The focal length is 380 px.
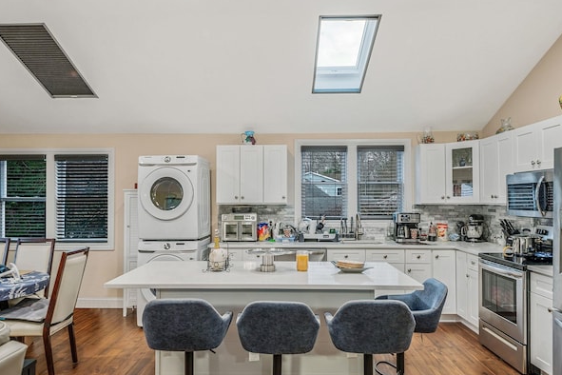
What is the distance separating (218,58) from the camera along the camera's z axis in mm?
3991

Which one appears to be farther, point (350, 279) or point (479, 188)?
point (479, 188)

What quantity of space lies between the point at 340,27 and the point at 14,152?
15.2 feet

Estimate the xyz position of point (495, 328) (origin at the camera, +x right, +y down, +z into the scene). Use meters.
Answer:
(1.95, 1.28, 3.44)

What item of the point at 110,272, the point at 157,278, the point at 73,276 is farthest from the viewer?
the point at 110,272

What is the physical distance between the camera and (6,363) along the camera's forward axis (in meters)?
1.35

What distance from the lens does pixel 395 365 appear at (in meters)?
3.27

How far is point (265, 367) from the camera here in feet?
8.76

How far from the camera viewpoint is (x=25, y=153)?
16.9 feet

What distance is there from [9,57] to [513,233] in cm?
576

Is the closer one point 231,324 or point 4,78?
point 231,324

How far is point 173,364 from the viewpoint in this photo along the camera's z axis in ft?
8.81

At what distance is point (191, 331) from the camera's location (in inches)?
81.5

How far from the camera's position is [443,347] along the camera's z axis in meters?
3.69

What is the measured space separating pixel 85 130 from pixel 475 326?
17.6 feet

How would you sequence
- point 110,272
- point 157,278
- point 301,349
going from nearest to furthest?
point 301,349 → point 157,278 → point 110,272

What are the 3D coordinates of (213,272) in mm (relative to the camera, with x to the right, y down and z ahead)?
(-490, 617, 2715)

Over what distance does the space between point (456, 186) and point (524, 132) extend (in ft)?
3.85

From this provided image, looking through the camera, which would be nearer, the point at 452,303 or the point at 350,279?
the point at 350,279

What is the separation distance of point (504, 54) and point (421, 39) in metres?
0.95

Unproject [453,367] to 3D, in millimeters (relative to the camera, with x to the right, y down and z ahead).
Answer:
(1471, 1542, 3232)

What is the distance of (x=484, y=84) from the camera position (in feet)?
14.3

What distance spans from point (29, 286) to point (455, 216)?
4.85 meters
